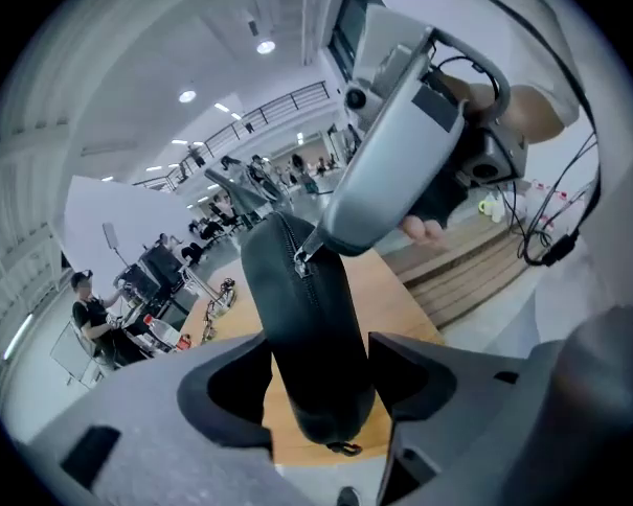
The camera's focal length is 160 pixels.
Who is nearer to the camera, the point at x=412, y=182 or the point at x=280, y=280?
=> point at x=412, y=182
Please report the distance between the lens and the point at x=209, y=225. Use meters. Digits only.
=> 4.096
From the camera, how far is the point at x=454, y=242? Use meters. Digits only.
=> 1.045
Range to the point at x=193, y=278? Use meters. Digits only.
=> 0.541
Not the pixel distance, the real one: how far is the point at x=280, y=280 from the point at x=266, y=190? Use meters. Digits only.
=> 2.858
